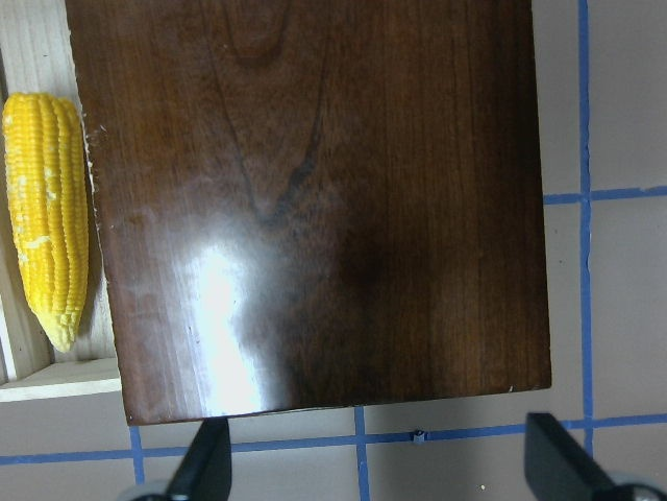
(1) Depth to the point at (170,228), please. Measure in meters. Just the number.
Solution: 0.308
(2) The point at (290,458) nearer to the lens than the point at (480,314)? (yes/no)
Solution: No.
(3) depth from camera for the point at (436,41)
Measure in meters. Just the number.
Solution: 0.295
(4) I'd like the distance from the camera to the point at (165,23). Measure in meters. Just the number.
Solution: 0.291
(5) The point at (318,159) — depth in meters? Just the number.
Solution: 0.304
